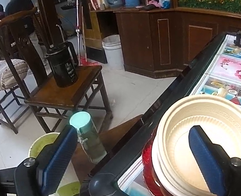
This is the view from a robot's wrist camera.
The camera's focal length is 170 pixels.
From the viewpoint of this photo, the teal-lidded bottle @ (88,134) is 0.46 metres away.
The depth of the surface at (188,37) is 1.40 metres.
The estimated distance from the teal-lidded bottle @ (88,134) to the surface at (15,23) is 0.90 metres.
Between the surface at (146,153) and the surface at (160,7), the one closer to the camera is the surface at (146,153).
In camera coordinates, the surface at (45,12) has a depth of 2.97 metres.
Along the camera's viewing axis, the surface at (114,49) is 1.92 metres out.
